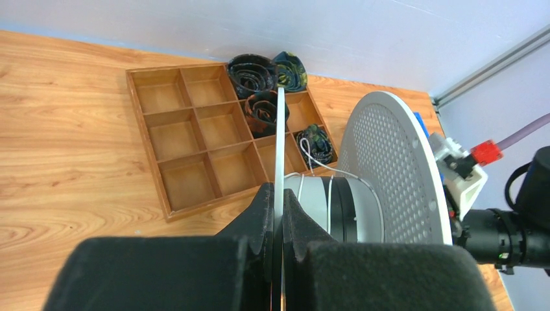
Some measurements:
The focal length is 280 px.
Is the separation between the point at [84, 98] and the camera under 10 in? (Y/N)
N

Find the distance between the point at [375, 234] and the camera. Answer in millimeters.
154 mm

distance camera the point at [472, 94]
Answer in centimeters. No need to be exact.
84 cm

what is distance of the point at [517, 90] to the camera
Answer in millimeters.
739 mm

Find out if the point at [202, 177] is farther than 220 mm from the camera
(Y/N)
Y

